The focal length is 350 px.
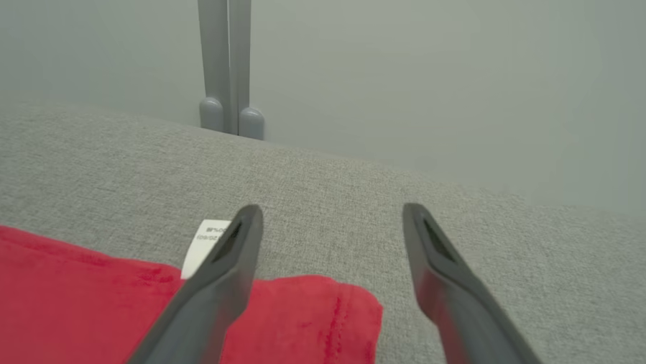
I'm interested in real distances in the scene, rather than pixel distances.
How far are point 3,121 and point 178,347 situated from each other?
27.8 centimetres

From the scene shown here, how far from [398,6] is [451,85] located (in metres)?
0.130

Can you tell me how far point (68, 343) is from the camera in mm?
128

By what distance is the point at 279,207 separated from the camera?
0.699 feet

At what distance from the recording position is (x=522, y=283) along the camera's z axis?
0.197m

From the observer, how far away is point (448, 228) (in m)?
0.226

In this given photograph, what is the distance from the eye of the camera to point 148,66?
559 millimetres

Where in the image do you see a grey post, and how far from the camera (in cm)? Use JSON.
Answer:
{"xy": [220, 30], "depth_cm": 51.1}

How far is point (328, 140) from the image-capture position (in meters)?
0.582

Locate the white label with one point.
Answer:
(204, 238)

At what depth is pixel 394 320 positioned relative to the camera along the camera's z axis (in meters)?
0.163

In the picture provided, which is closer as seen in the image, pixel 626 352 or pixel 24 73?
pixel 626 352

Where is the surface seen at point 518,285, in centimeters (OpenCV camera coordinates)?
(10.8, 5.7, 19.5)

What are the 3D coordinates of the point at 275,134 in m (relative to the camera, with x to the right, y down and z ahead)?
(-0.079, -0.078, 0.593)

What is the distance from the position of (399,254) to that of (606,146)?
49.1 cm

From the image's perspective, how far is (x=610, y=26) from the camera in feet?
1.384

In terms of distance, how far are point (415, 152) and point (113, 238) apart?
18.70 inches

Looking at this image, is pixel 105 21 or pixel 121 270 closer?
pixel 121 270

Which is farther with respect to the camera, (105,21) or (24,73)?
(24,73)
